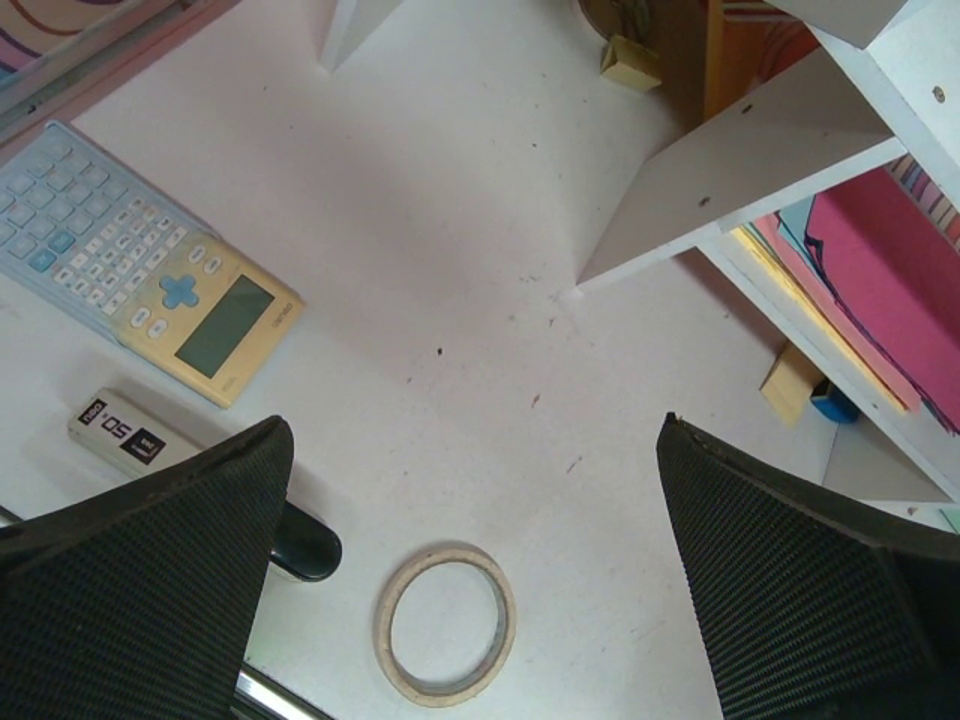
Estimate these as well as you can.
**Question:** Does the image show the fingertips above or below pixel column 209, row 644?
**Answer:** above

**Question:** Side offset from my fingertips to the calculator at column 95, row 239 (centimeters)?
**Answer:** left 20.1 centimeters

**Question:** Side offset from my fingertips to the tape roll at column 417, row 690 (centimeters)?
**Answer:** left 3.6 centimeters

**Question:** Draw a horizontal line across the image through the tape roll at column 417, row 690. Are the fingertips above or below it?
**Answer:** above

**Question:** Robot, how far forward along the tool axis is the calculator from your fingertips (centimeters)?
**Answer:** 16.4 centimeters

